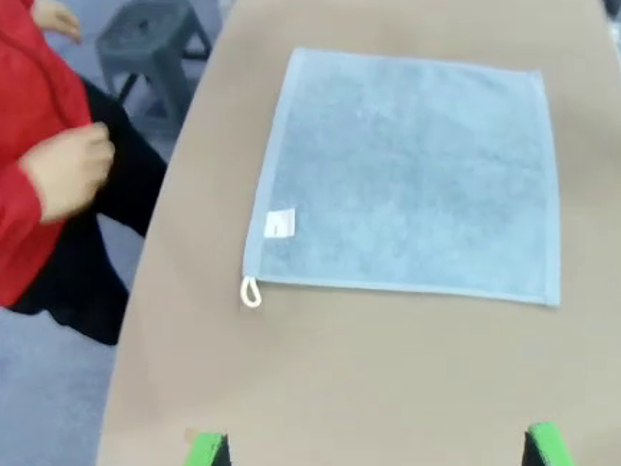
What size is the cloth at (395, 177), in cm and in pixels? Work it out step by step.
Real span ≈ 35.3 cm
Endpoints: (260, 177), (555, 177)
Span in pixels = 555 - 260 = 295 px
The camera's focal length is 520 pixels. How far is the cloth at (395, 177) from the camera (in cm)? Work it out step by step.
Distance from the camera = focal length · real span / span in pixels = 520 · 35.3 / 295 = 62.2 cm
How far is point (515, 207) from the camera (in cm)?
58.4
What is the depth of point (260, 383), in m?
0.50
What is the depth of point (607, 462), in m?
0.49
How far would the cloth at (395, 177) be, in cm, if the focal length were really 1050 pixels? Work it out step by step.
Distance from the camera = focal length · real span / span in pixels = 1050 · 35.3 / 295 = 125.6 cm
